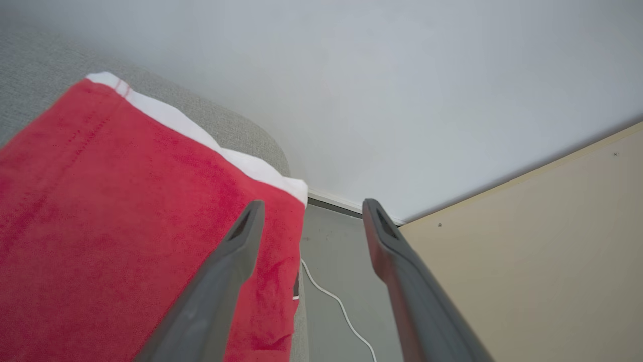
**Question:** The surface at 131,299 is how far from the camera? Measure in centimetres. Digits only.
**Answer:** 13.3

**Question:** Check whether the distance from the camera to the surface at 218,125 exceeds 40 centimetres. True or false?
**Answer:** false

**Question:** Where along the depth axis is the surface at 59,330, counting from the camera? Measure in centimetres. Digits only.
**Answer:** 10.9

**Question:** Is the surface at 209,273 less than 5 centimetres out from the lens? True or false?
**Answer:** false

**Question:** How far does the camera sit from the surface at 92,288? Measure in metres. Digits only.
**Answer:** 0.123

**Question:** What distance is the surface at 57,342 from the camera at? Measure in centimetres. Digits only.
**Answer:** 10.8

